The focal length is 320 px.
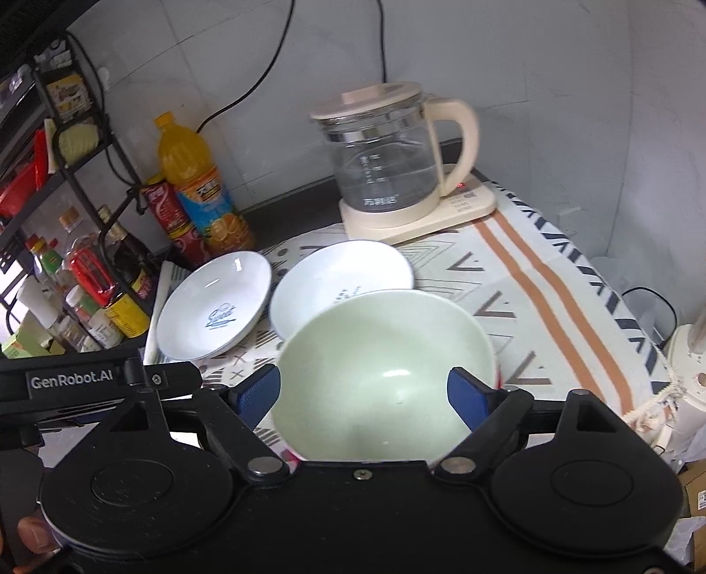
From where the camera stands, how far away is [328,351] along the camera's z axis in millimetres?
262

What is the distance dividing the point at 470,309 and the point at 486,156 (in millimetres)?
417

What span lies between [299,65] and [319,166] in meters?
0.19

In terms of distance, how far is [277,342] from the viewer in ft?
1.27

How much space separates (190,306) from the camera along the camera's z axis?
46.5 centimetres

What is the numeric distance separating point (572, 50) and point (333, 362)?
0.76 metres

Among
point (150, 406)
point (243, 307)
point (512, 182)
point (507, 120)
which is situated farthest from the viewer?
point (512, 182)

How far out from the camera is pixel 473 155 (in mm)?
398

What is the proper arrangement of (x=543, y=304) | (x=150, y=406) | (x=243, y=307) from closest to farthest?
(x=150, y=406) → (x=543, y=304) → (x=243, y=307)

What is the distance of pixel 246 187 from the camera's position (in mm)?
553

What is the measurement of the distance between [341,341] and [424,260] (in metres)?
0.19

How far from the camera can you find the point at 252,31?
36.8cm

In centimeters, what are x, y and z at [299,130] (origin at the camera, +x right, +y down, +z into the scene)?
(-10.6, -27.0, 50.3)

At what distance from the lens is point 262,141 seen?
1.650 ft

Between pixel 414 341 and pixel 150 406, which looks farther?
pixel 414 341

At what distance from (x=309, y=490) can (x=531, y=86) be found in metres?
0.73

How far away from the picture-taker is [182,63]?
370 mm

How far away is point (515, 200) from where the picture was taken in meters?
0.45

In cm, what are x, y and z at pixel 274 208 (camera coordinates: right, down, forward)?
(-15.8, -14.7, 57.0)

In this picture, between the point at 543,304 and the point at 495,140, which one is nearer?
the point at 543,304

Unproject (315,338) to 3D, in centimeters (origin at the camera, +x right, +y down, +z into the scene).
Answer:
(-3.7, 3.8, 25.6)

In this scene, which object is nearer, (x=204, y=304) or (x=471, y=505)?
(x=471, y=505)

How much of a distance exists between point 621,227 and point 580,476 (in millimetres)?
1095
